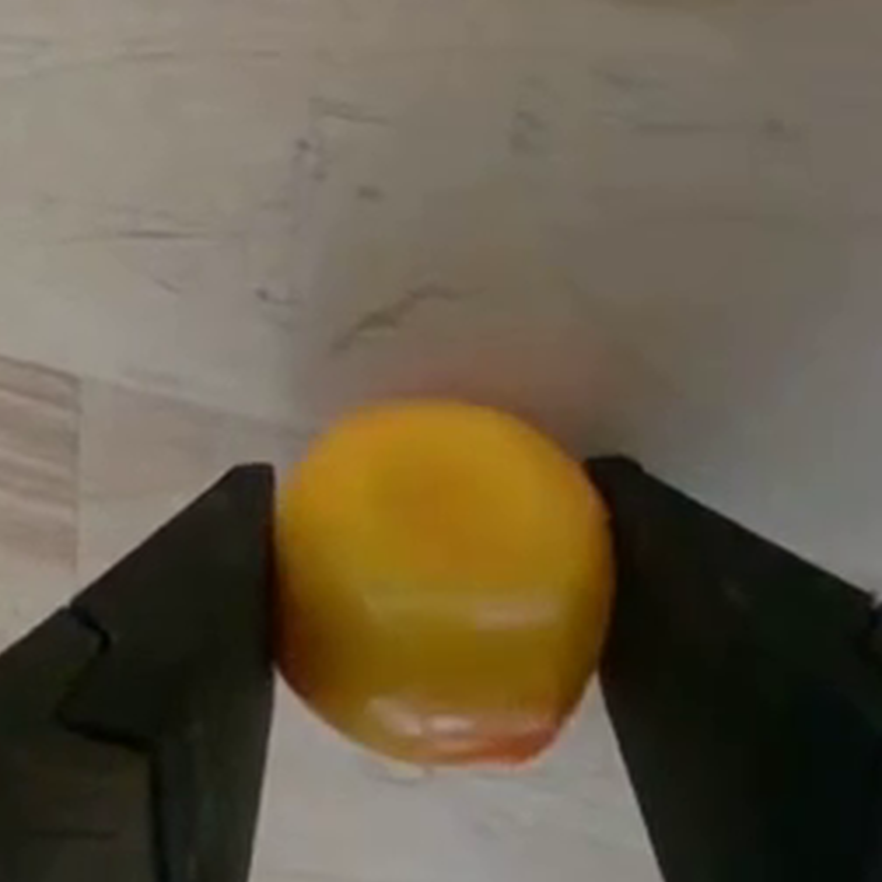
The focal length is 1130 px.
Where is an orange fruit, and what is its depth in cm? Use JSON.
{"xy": [442, 533], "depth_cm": 8.8}
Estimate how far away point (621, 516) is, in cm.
9.3
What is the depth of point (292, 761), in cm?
14.0
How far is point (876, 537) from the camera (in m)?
0.103
